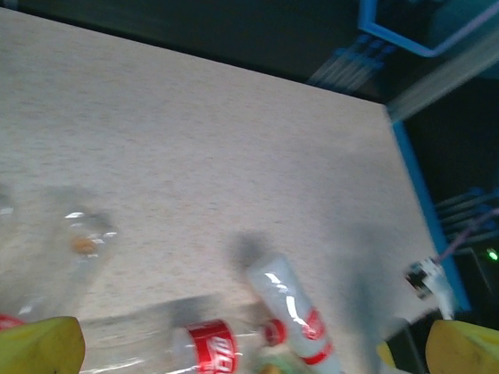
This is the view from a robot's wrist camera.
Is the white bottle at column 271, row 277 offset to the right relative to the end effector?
yes

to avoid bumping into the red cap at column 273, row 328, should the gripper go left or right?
left

